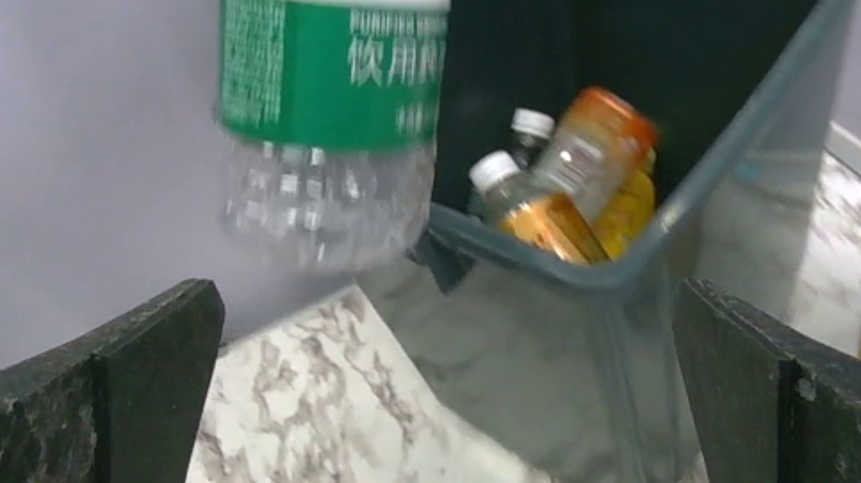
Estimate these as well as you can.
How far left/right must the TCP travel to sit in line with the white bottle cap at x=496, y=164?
2.3cm right

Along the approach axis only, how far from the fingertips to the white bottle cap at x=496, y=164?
27.5cm

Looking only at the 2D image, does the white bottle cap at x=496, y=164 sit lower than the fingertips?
no

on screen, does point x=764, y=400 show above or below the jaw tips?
below

